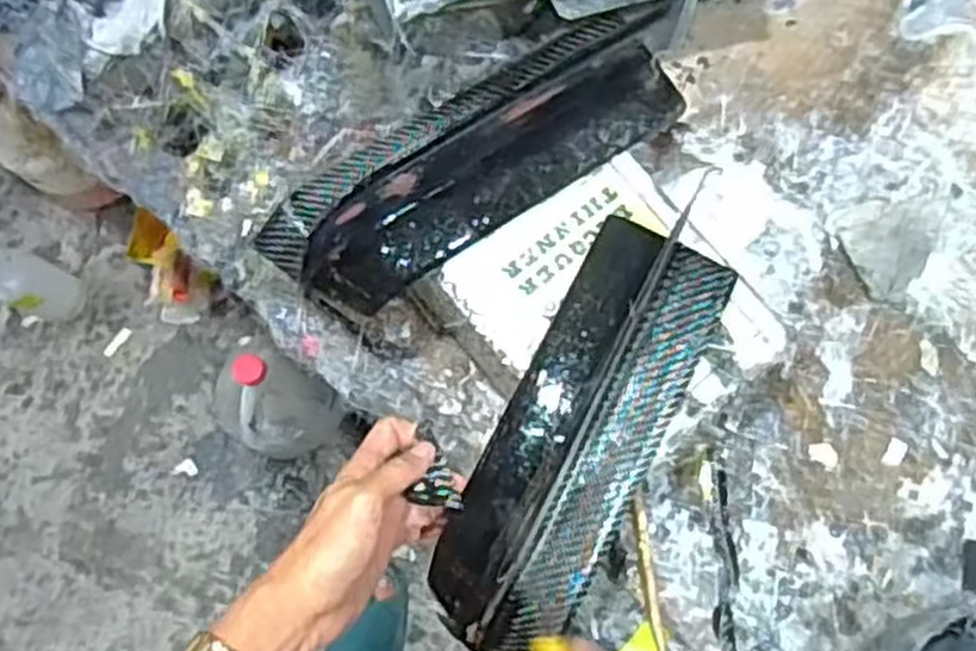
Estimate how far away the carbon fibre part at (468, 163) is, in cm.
56.5
